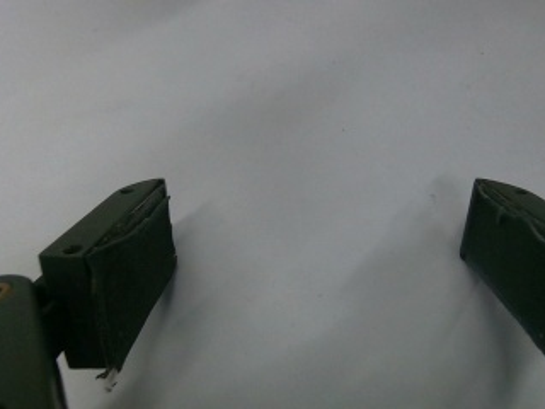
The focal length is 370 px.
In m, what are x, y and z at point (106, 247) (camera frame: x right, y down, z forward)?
(-0.029, 0.008, 0.066)

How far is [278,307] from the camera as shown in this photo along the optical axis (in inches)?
3.79

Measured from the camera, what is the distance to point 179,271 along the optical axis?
102mm

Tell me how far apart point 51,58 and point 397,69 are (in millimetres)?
126

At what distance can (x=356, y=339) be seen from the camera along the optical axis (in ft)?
0.301

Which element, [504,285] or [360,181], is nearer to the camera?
[504,285]

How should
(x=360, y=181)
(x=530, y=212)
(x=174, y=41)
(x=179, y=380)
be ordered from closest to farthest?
(x=530, y=212)
(x=179, y=380)
(x=360, y=181)
(x=174, y=41)

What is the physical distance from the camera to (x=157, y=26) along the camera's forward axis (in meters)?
0.144

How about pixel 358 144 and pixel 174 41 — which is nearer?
pixel 358 144

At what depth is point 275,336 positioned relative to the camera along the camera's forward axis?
0.093m

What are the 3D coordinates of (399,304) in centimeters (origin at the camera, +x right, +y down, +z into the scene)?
(3.3, 2.6, 9.5)

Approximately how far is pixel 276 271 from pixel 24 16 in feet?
0.468

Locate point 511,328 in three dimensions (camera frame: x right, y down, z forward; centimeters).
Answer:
(6.2, 3.2, 9.1)

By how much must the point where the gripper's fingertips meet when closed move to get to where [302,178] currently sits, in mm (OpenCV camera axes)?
(-7, -10, 2)

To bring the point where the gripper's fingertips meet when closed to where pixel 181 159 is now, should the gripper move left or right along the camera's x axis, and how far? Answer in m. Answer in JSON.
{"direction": "left", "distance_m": 0.045}

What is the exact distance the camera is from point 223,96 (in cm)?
12.8

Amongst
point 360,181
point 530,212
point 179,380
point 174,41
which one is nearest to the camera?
point 530,212

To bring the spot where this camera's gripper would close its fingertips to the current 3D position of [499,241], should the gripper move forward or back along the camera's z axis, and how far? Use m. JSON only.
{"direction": "back", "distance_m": 0.035}

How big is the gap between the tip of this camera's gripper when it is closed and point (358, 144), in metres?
0.025

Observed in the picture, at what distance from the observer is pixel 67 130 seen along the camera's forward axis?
0.124 m

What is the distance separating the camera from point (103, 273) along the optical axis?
65 mm

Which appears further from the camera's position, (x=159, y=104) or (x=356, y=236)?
(x=159, y=104)

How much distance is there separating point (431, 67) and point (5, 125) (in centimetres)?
14.7

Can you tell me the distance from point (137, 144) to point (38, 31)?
0.070m

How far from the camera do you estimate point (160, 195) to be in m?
0.087

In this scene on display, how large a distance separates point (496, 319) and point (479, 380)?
1.6cm

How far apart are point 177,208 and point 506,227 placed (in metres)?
0.084
